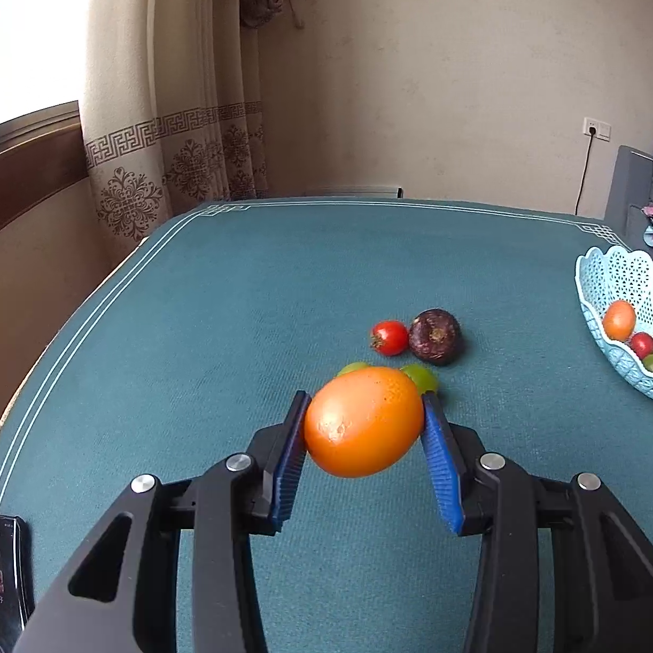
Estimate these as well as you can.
If a crop mistakenly cut the part of the pale blue lattice basket @ (629, 275) out of the photo, which half was removed, right or left?
Answer: right
Would the lens need a longer focus distance for the oval orange fruit @ (365, 420) than for the red tomato @ (388, 337)?
Answer: no
